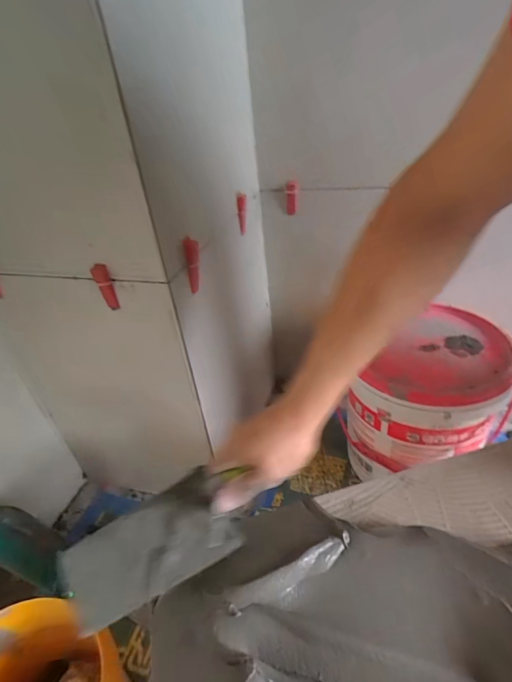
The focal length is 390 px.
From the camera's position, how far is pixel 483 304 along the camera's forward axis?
2.967 ft

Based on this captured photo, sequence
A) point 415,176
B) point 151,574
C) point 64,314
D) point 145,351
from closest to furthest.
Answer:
point 415,176 < point 151,574 < point 64,314 < point 145,351

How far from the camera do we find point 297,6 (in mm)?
265

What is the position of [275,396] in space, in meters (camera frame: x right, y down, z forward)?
(0.058, 0.167, 1.196)

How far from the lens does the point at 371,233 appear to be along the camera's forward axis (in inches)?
12.66

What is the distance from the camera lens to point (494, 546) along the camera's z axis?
1.447 feet

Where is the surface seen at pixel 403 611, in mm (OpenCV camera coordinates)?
(145, 266, 388)

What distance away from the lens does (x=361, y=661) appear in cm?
36.2

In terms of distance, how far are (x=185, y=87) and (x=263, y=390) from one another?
0.809 m

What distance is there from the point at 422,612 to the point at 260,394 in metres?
0.787

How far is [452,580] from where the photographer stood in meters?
0.397

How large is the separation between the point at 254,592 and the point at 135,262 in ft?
1.697

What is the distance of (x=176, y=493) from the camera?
46.0 cm

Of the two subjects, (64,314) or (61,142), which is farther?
(64,314)

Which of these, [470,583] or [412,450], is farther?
[412,450]

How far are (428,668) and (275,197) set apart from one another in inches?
32.36

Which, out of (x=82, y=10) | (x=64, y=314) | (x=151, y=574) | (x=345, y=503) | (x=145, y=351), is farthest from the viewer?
(x=145, y=351)

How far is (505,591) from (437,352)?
46.4 cm

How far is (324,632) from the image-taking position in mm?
382

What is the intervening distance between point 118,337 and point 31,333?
0.517ft

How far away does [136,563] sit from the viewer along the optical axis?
16.63 inches

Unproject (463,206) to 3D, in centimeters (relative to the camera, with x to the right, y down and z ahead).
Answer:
(15.5, -10.0, 29.4)

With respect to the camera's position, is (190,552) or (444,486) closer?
(190,552)
